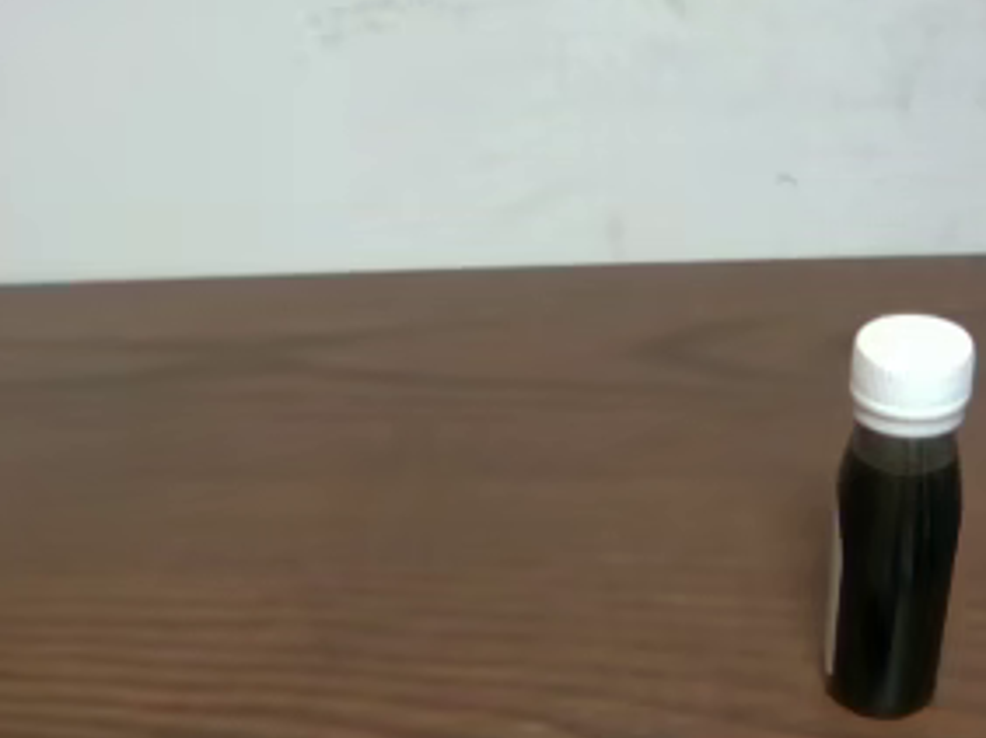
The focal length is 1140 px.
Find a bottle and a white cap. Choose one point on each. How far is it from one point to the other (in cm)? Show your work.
Bottle: pixel (896, 473), depth ≈ 28.8 cm
White cap: pixel (910, 351), depth ≈ 27.4 cm
Difference across the image ≈ 2.9 cm
Depth difference = 28.8 - 27.4 = 1.4 cm
Total distance = √(difference across the image² + depth difference²) = √(2.9² + 1.4²) = 3.2 cm
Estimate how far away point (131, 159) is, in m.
0.585
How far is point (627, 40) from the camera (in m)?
0.533
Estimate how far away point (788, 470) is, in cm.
43.6
